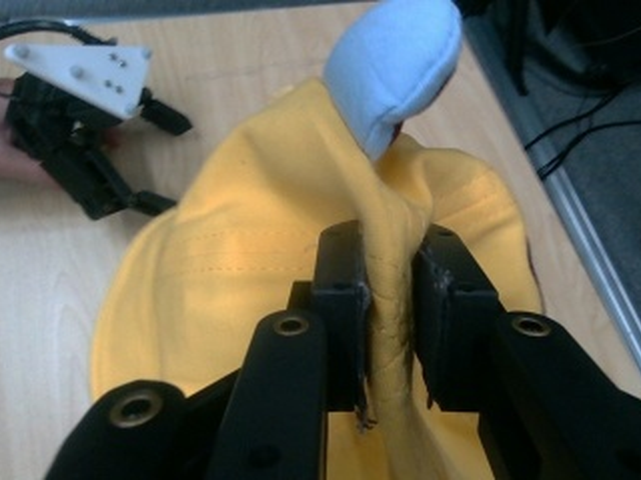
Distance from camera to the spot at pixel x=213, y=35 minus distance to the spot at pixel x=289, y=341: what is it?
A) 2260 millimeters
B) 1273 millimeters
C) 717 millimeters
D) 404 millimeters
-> D
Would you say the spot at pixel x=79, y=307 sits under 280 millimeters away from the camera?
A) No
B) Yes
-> A
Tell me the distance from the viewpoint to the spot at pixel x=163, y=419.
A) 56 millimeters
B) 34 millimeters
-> A
